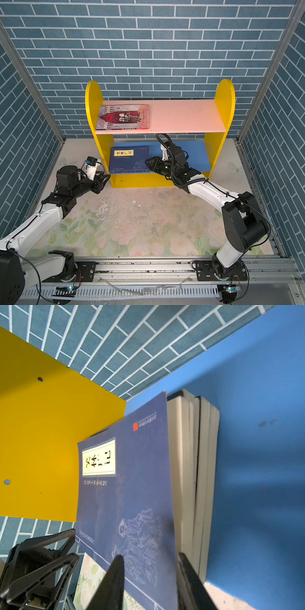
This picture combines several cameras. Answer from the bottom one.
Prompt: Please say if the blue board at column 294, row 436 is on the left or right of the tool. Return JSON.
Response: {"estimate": "right"}

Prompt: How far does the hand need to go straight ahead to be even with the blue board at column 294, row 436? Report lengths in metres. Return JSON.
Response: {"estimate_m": 0.038}

